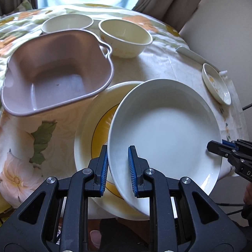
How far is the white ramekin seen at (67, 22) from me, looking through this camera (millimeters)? Roughly 171 millimetres.
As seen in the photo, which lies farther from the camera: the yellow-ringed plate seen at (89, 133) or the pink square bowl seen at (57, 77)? The pink square bowl.
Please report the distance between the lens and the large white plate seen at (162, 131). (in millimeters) Roughly 152 millimetres.
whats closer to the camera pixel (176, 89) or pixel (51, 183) Pixel (51, 183).
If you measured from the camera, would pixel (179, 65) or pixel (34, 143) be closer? Pixel (34, 143).
